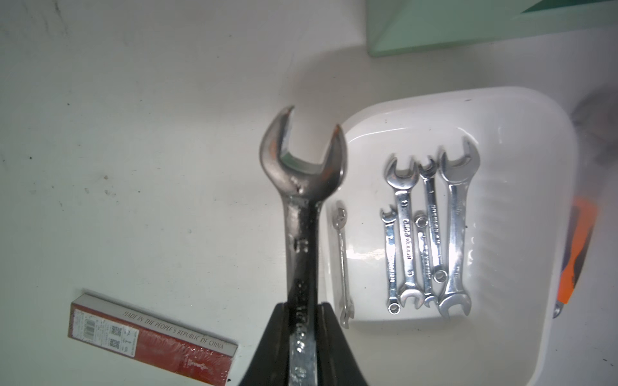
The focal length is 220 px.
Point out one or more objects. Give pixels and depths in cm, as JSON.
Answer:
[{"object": "wrench", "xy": [301, 200], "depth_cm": 7.5}]

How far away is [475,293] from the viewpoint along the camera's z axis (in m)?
0.224

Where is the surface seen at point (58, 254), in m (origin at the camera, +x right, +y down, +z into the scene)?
(-0.283, 0.069, 0.246)

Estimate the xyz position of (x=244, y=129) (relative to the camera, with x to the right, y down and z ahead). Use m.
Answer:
(-0.058, -0.054, 0.205)

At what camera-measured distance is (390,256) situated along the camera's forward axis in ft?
0.729

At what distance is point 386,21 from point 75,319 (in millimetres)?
408

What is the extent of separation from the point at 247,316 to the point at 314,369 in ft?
0.651

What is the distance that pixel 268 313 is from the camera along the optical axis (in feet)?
0.820

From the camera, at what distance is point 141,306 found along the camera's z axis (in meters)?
0.257

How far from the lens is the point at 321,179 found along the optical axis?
0.240 feet

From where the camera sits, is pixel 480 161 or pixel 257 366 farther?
pixel 480 161

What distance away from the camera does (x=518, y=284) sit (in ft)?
0.592

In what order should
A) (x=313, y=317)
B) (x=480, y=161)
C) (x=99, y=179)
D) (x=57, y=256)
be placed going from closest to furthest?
(x=313, y=317), (x=480, y=161), (x=99, y=179), (x=57, y=256)

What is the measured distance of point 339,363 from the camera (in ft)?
0.202

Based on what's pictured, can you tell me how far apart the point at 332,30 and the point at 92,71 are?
0.222 meters

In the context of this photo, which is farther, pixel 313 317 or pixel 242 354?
pixel 242 354

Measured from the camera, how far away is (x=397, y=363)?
23.9 centimetres

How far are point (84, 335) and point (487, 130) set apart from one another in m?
0.469
